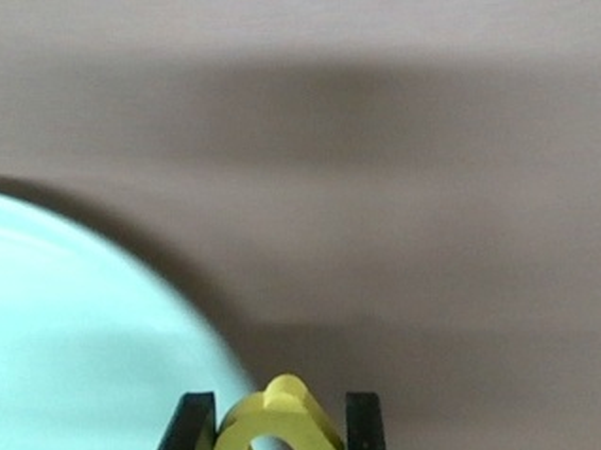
The additional distance from the camera to the spot at 159,106, beyond the spot at 274,447, is 29 millimetres.
Seen from the camera, the spot at 87,269 lies at a depth of 200 millimetres.
The z-distance from the camera to the spot at 152,225 is 209 millimetres.
The estimated distance from the spot at 505,241 to the spot at 532,176 is 20 millimetres.
